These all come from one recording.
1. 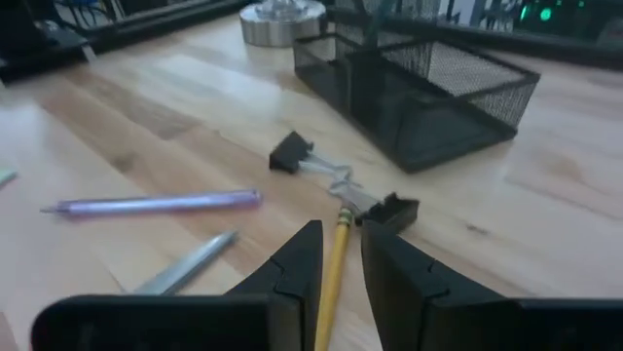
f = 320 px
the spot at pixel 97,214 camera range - 20.1 cm
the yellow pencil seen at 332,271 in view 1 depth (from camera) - 16.1 cm
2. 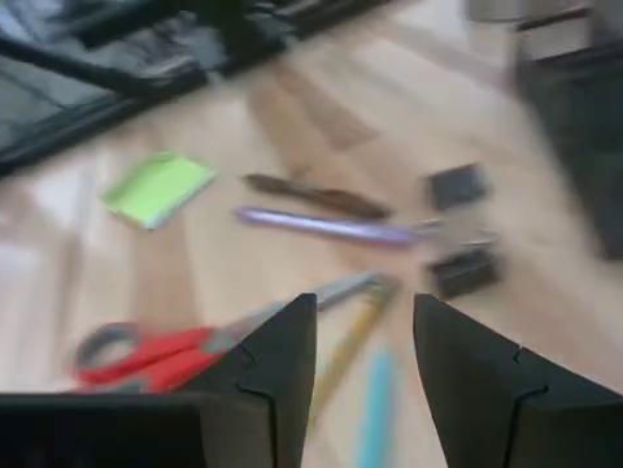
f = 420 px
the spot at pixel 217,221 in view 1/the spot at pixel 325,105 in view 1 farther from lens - The spot at pixel 325,105 in view 1
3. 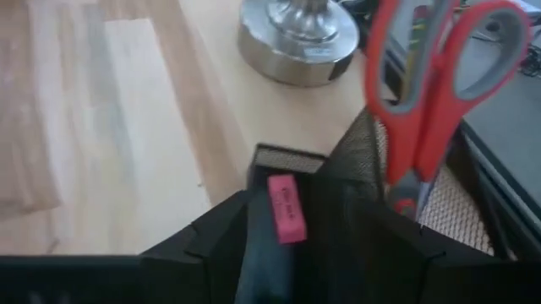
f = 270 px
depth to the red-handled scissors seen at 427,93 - 13.4 cm
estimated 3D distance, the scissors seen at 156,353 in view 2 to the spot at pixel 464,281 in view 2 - 16.8 cm
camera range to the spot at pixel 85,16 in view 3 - 27.3 cm
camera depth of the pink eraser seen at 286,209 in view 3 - 19.6 cm
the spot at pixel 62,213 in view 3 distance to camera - 17.9 cm
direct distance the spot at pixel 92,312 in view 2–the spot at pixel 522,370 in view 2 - 29.2 cm
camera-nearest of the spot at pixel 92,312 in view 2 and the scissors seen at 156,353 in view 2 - The scissors seen at 156,353 in view 2
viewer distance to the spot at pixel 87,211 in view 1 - 19.9 cm
